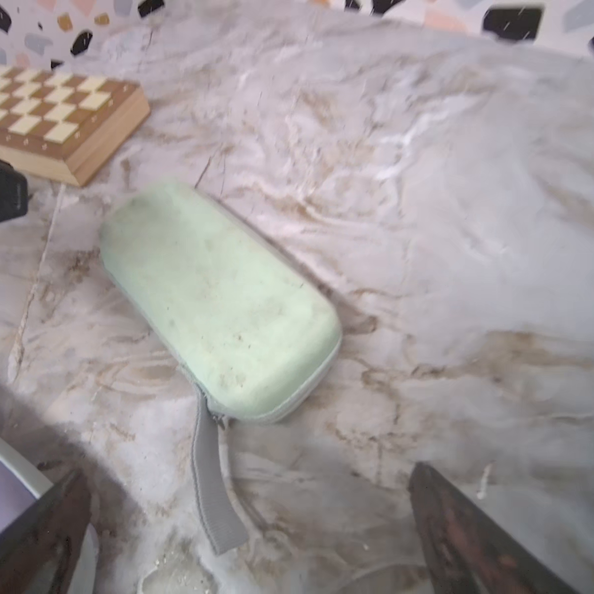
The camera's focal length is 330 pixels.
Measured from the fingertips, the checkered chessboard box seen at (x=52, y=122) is 369mm away.
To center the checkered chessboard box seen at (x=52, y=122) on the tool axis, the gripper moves 199mm left and 83mm up.
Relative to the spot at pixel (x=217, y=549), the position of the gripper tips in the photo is higher.
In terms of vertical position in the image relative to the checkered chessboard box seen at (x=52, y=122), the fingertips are further down.
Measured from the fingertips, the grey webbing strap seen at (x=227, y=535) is 72mm away.
